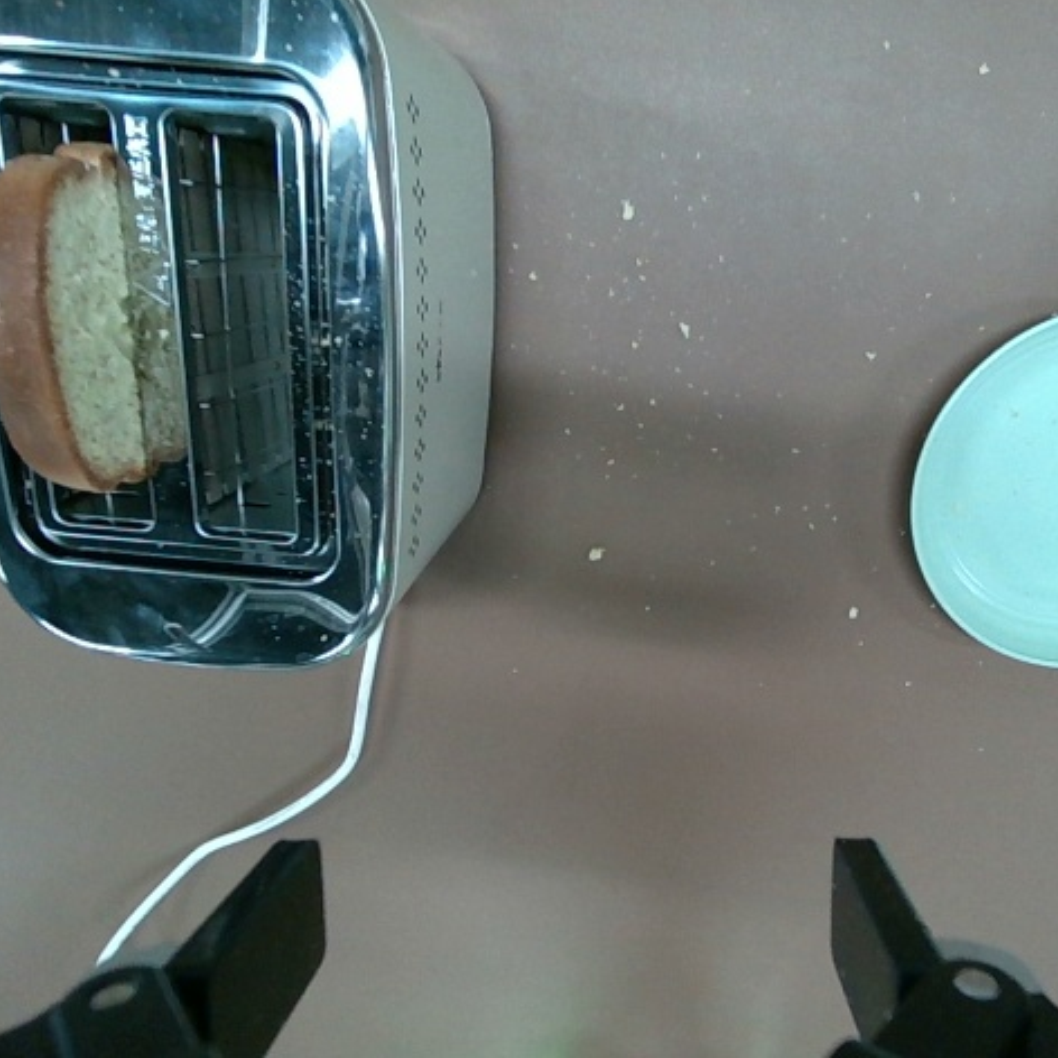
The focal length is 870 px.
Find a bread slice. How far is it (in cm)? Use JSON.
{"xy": [52, 263], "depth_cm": 24.0}
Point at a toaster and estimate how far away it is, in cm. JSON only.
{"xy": [301, 140], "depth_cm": 26.1}
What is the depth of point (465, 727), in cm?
53.5
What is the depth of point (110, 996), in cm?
10.3
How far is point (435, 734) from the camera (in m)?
0.54
